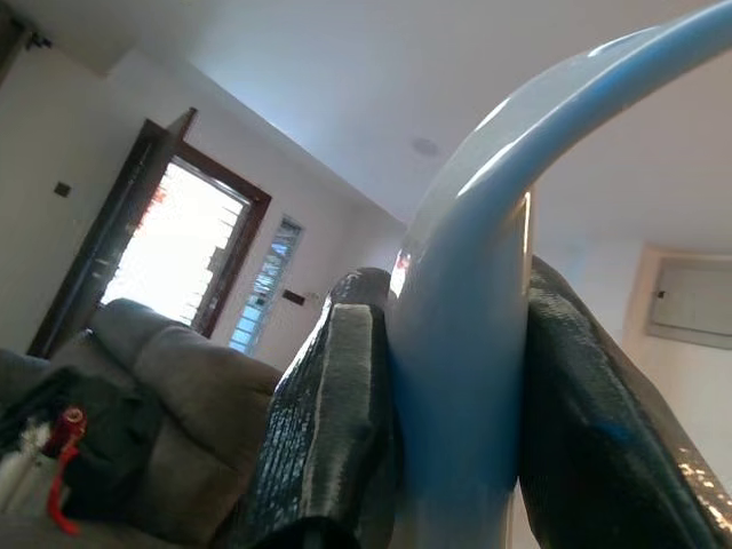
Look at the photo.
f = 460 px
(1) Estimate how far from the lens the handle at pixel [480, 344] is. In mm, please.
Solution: 65 mm
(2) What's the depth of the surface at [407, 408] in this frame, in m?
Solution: 0.069 m
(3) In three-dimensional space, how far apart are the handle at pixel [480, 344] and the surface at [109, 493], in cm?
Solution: 100.8 cm
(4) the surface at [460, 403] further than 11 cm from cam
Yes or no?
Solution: No
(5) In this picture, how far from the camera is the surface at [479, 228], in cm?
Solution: 5.8 cm
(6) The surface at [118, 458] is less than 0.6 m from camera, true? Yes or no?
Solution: No
